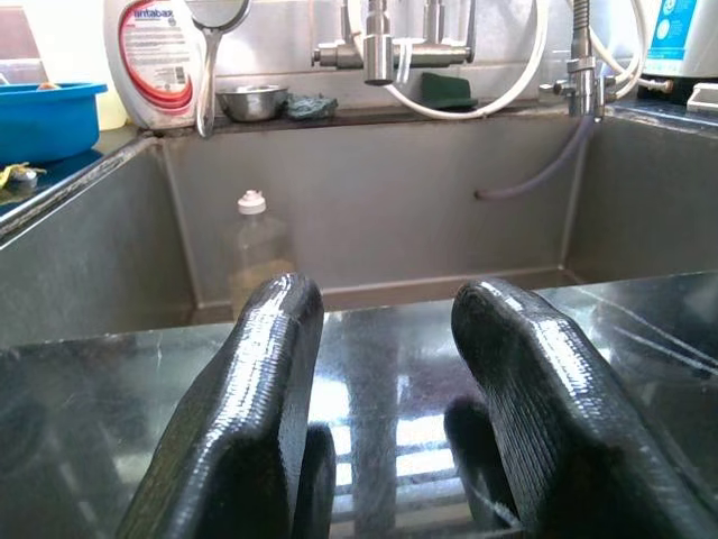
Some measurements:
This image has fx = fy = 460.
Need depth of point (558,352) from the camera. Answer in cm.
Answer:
6.5 cm.
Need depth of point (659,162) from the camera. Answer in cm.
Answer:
45.4 cm.
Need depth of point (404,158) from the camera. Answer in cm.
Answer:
54.7 cm.
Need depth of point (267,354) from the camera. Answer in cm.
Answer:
6.6 cm.
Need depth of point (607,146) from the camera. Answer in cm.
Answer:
52.6 cm.
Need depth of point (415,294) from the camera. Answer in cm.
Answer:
60.5 cm.
